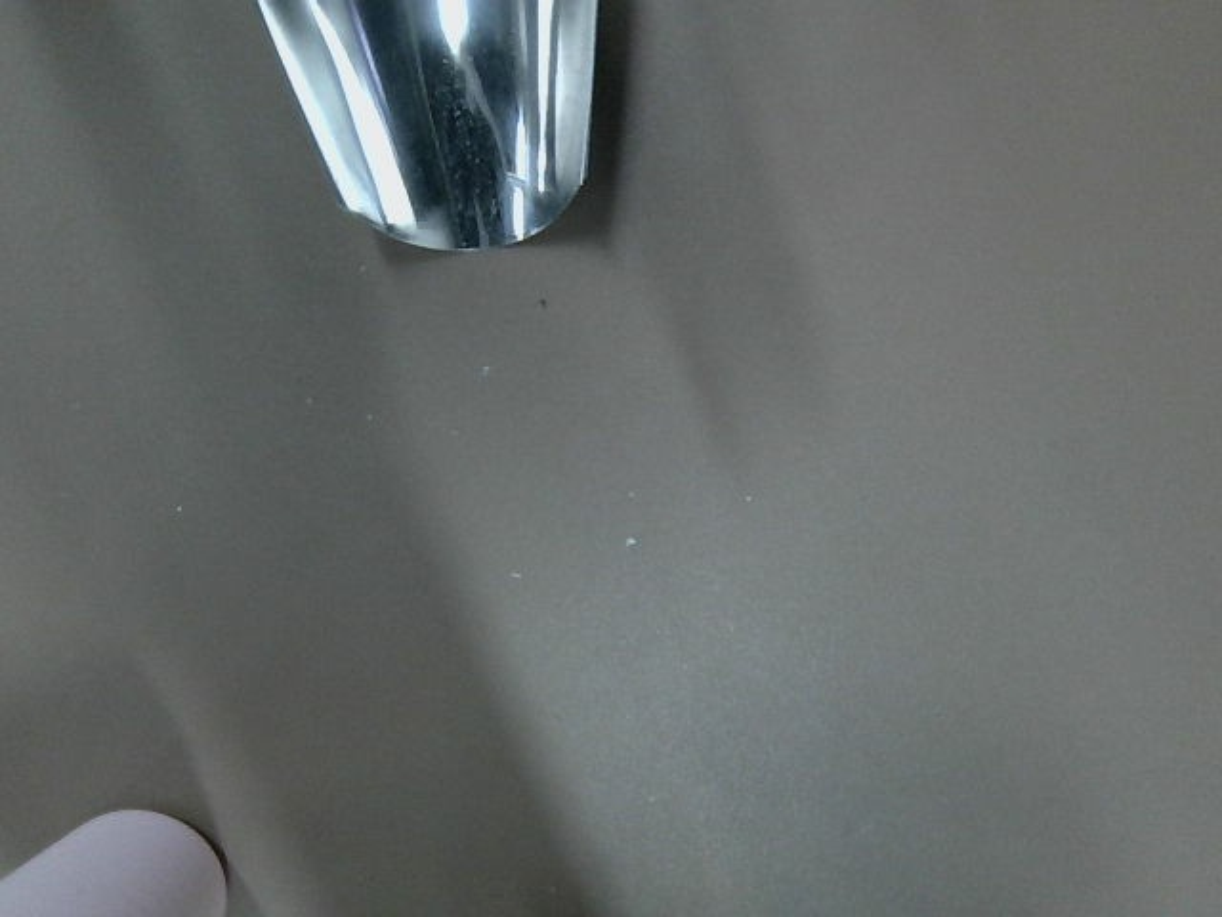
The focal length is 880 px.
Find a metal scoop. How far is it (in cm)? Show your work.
Position in the image: (447, 106)
Opposite edges: (310, 125), (589, 125)
Apparent size = 589 - 310 = 279 px
True size ≈ 7.6 cm
Distance = focal length · true size / apparent size = 880 · 7.6 / 279 = 24.0 cm
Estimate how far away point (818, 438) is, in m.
0.28
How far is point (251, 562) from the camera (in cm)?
28.4
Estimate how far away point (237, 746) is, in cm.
29.3
